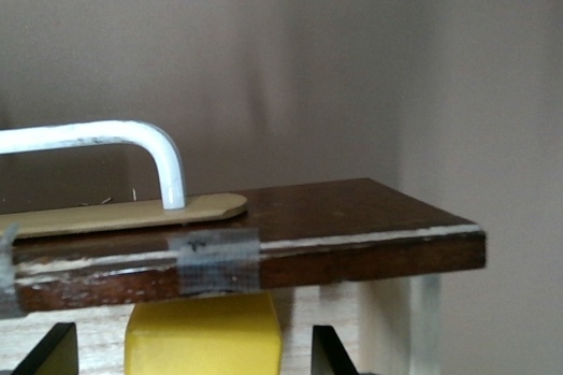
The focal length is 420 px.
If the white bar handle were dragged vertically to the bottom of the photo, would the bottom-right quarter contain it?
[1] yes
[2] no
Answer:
[2] no
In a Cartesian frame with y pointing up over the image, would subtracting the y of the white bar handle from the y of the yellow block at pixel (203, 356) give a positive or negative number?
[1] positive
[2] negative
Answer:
[2] negative
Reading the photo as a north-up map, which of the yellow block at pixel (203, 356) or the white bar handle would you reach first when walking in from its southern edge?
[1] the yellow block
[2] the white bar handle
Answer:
[1] the yellow block
